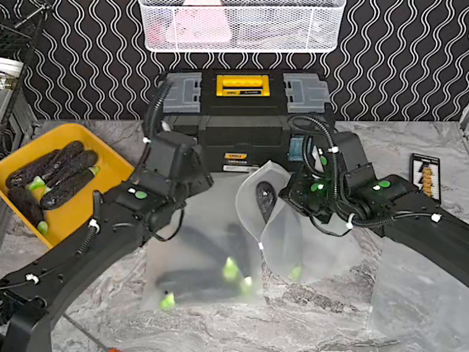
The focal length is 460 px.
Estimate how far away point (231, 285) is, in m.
0.912
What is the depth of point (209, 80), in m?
1.070
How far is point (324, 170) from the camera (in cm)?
70.3
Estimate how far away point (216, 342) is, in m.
0.873
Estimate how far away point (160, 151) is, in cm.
65.0
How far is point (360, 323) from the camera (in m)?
0.897
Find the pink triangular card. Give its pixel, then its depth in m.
(202, 18), 0.883 m
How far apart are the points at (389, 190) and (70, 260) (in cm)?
42.5
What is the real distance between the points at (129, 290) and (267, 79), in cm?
55.6
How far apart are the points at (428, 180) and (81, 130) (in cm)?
83.9
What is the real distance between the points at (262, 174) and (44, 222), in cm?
49.0
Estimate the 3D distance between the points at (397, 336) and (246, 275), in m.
0.307
